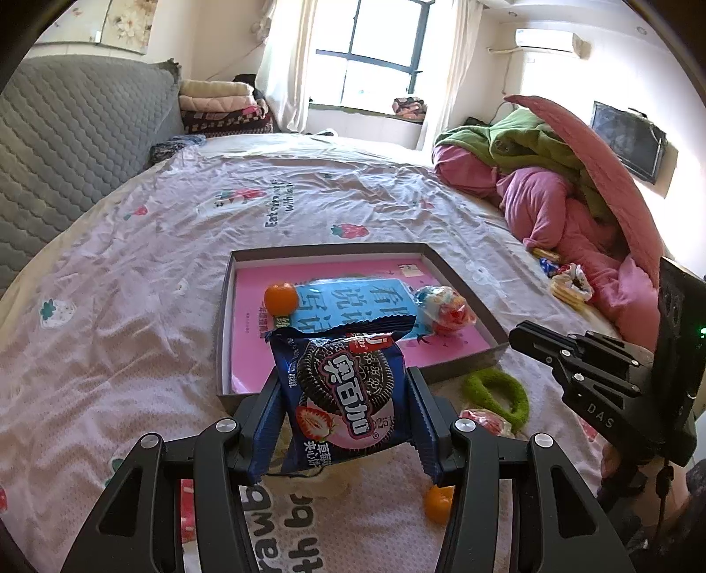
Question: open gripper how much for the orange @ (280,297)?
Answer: 3.8 centimetres

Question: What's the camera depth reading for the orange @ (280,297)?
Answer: 29.1 centimetres

